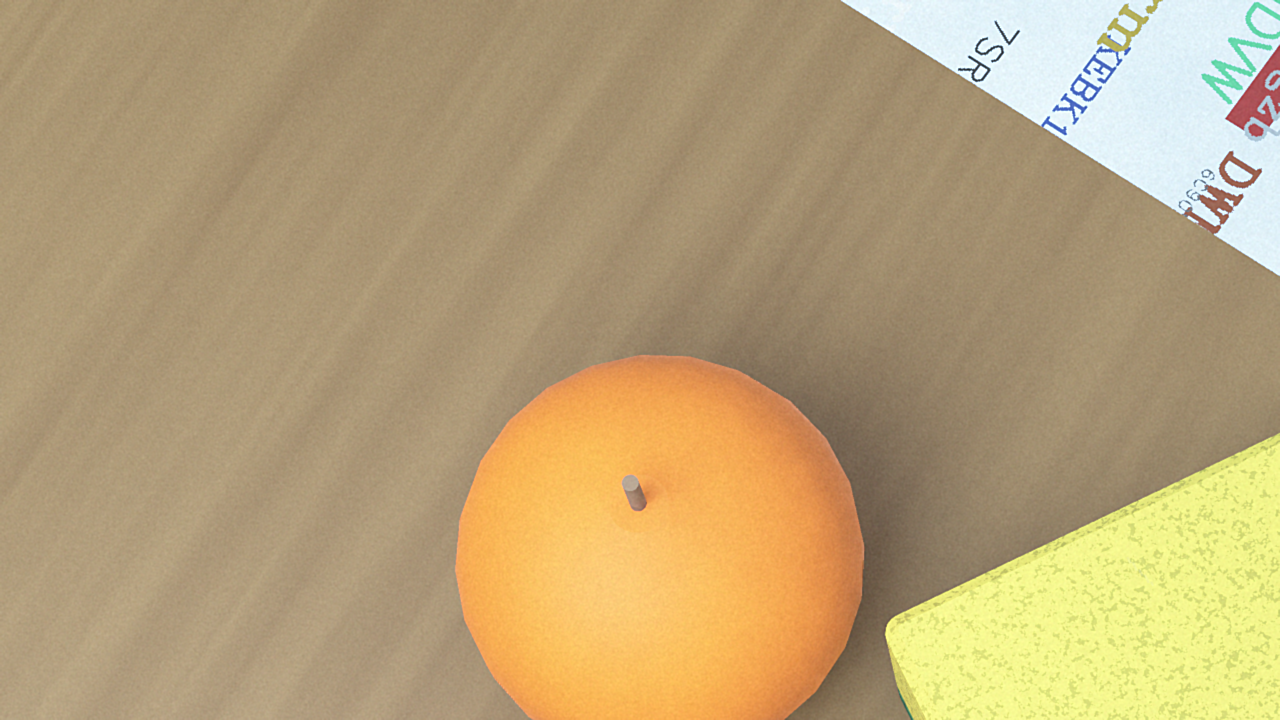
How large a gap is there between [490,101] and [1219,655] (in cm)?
16.3

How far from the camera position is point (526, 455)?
2.021ft

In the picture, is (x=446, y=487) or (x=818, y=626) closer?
(x=818, y=626)

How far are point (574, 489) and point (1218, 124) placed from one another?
13.6cm

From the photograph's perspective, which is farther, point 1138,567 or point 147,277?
point 147,277

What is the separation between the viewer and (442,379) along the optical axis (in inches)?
26.65

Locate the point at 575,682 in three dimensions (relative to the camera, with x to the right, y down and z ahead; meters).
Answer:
(-0.009, 0.047, 0.610)

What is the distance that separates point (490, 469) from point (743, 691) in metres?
0.05

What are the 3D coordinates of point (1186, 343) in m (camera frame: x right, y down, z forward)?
(0.088, -0.003, 0.664)

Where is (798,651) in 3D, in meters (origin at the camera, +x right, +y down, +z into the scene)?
(0.023, 0.043, 0.613)

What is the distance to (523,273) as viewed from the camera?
26.82 inches

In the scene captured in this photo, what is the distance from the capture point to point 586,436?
0.61m

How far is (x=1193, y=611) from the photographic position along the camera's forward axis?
0.61 meters

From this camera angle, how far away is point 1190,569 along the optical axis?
613 millimetres

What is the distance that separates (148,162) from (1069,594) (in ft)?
0.59

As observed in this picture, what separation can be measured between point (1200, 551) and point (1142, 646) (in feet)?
0.06

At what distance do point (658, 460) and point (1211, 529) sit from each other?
0.08 meters

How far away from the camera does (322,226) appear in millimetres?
688

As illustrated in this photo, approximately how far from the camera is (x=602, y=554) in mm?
605

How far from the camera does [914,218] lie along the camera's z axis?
0.68 meters
